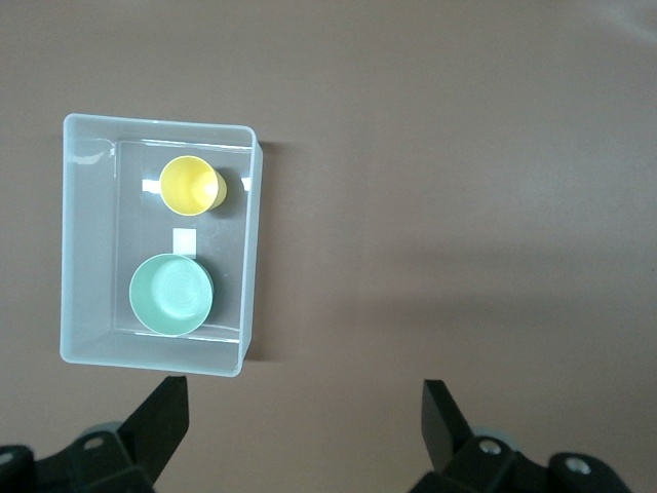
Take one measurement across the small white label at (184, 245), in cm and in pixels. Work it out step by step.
Physical span ~ 4.1 cm
Opposite edges: (184, 228), (184, 255)
Span in the image = 255 - 228 = 27 px
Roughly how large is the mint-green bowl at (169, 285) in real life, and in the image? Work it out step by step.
Physical span ~ 11.7 cm
Opposite edges: (129, 294), (213, 294)
Span in the image = 213 - 129 = 84 px
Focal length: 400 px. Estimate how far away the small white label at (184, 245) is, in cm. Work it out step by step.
Distance = focal length * physical span / span in the image = 400 * 4.1 / 27 = 60.7 cm
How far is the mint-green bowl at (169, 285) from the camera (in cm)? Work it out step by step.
Distance = focal length * physical span / span in the image = 400 * 11.7 / 84 = 55.7 cm
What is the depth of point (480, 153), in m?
0.583
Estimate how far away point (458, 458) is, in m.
0.102
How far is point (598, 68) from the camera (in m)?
0.572
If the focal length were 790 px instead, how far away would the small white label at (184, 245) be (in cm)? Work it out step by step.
Distance = focal length * physical span / span in the image = 790 * 4.1 / 27 = 120.0 cm
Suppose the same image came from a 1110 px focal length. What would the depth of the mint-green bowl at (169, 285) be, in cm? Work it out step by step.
Distance = focal length * physical span / span in the image = 1110 * 11.7 / 84 = 154.6 cm
